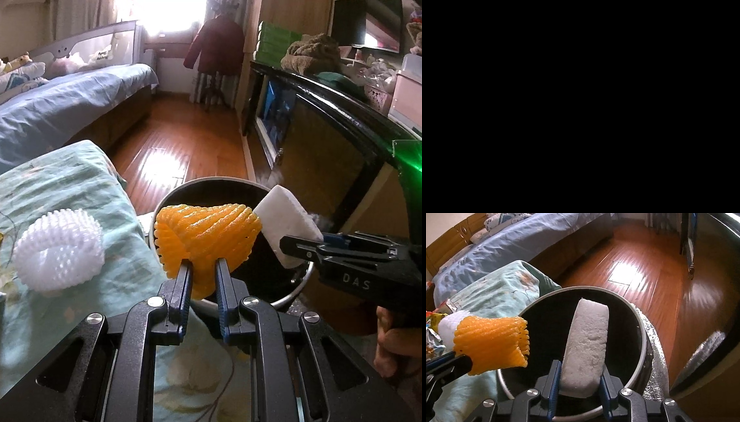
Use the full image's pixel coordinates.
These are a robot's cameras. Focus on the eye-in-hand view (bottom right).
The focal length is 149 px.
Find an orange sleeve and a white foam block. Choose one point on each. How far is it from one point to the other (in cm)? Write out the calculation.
Orange sleeve: pixel (491, 343), depth ≈ 11.7 cm
White foam block: pixel (587, 343), depth ≈ 10.7 cm
Gap in the image plane ≈ 8.4 cm
Depth gap = 11.7 − 10.7 = 1.0 cm
Distance = √(gap in the image plane² + depth gap²) = √(8.4² + 1.0²) = 8.5 cm
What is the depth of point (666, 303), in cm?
74.5
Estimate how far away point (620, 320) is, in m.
0.21
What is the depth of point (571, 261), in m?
1.12
